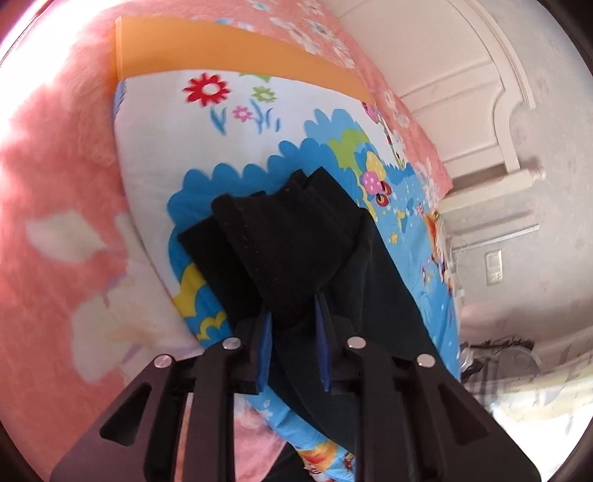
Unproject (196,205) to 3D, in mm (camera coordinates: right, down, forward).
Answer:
(-62, -25, 133)

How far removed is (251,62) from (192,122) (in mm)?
129

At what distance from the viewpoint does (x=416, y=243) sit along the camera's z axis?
0.387 meters

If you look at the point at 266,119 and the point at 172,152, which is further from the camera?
the point at 266,119

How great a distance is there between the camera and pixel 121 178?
4.18 inches

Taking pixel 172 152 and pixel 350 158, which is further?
pixel 350 158

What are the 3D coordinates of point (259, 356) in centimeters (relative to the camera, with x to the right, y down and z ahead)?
(-1.3, 4.1, 7.5)

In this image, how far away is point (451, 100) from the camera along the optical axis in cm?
57.9

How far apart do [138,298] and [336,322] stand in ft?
0.336

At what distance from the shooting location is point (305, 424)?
145mm

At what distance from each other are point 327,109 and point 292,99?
7.0 centimetres

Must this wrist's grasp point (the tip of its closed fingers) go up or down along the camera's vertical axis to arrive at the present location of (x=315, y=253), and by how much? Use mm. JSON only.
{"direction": "up", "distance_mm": 29}

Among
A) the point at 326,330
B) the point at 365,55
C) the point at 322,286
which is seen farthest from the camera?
the point at 365,55

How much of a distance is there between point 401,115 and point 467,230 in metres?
0.573

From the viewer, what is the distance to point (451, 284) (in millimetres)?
553

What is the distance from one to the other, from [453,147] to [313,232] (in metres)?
0.854

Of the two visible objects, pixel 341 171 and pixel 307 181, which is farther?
pixel 341 171

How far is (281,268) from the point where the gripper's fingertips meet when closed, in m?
0.023

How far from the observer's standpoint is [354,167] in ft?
0.931

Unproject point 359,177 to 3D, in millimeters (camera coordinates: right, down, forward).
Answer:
(85, -89, 287)

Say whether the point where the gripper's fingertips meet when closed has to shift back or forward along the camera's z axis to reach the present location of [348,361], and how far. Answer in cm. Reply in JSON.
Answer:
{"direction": "back", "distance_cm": 5.8}

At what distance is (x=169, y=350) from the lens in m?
0.103

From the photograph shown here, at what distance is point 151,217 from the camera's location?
0.369 ft

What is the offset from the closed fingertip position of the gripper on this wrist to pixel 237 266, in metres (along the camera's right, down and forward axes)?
(-0.035, -0.022, 0.006)

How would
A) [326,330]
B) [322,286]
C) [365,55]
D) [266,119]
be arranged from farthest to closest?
[365,55]
[266,119]
[322,286]
[326,330]

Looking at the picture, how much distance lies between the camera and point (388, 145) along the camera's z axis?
0.434m

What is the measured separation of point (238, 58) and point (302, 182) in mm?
159
